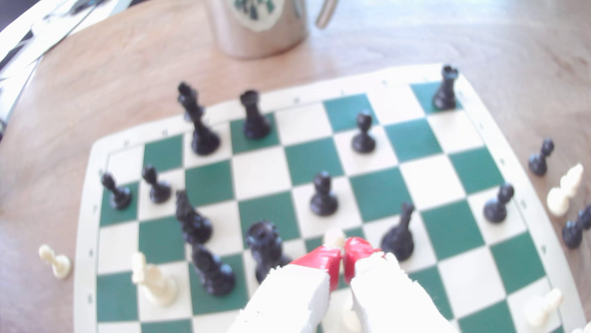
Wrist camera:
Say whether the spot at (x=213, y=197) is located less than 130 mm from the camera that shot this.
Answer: No
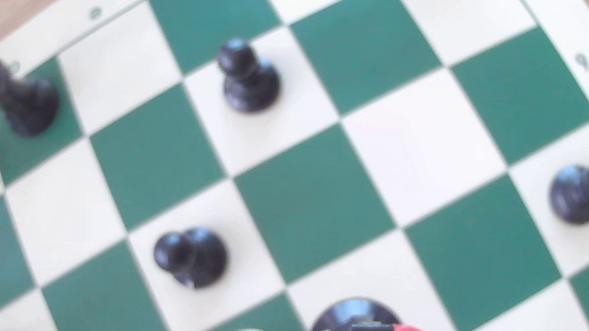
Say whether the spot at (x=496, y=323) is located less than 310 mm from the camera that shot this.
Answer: Yes
